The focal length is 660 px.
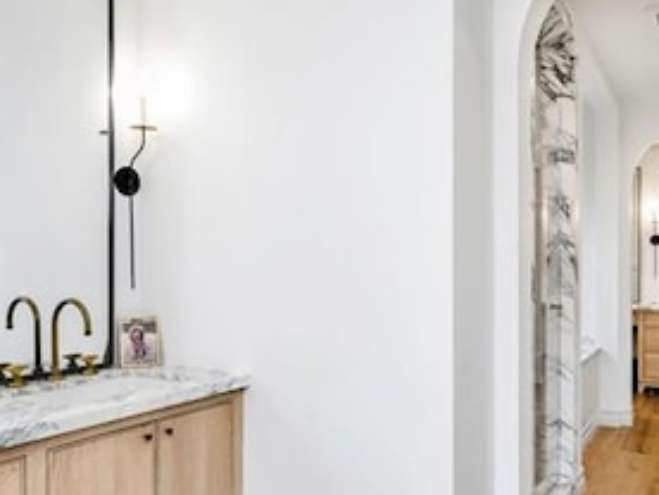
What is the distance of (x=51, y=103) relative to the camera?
8.28 ft

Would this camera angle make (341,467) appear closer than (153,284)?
Yes

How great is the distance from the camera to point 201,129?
2574 mm

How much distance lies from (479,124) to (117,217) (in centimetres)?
148

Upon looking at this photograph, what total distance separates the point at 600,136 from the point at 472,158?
3.85 meters

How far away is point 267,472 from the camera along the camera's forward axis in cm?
234

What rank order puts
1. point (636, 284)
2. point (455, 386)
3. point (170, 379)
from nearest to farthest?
point (455, 386) < point (170, 379) < point (636, 284)

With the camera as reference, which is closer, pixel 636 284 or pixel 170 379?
pixel 170 379

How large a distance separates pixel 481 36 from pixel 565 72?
1.72 metres

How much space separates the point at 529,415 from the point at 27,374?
1.80 m

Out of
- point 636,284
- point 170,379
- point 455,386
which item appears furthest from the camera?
point 636,284

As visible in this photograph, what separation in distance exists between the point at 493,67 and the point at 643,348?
5030 mm

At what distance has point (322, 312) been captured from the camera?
2.23 metres

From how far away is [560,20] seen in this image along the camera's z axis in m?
3.51

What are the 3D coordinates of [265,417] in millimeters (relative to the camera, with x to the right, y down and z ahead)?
(-220, 604, 2354)

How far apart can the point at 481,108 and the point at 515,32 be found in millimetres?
319

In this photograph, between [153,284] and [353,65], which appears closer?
[353,65]

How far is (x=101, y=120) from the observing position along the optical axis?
8.81 feet

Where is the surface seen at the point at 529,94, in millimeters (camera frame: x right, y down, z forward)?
(737, -559, 2402)

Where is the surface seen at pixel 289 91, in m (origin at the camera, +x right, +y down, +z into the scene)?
(-0.13, -0.54, 2.33)

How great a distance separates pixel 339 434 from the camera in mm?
2180

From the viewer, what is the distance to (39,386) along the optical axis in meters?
2.27

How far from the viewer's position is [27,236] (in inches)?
95.8
